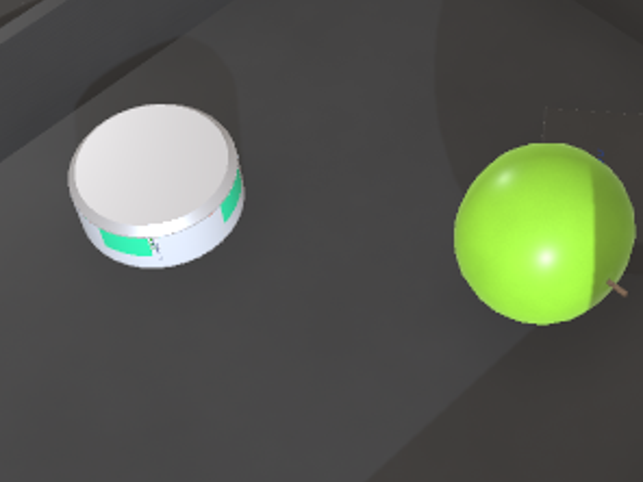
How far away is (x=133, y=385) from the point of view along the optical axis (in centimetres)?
64.5

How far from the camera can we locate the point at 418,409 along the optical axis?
2.050 feet

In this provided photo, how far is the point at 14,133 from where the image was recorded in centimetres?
72.6

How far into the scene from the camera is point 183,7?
762 mm

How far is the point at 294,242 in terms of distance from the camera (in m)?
0.686

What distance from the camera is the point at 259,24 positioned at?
77.6cm

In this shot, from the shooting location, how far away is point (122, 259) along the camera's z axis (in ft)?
2.225

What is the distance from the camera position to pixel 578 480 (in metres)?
0.597

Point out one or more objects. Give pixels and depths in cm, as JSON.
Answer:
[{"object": "can", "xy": [157, 185], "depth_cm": 66.9}]
